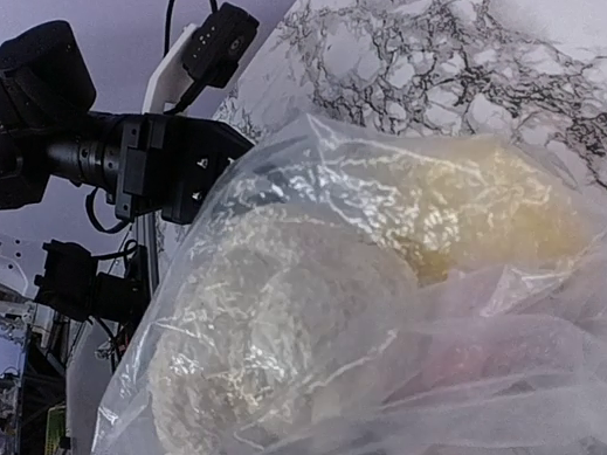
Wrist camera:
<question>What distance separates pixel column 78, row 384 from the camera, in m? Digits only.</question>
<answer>0.716</answer>
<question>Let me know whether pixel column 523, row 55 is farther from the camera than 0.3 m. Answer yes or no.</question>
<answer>no</answer>
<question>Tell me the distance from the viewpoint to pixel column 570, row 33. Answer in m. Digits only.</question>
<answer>0.174</answer>
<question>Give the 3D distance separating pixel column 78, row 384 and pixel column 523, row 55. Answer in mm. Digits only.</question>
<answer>903</answer>
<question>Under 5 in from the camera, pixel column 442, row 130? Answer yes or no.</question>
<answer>no</answer>
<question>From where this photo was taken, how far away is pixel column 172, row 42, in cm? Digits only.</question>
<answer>52.9</answer>
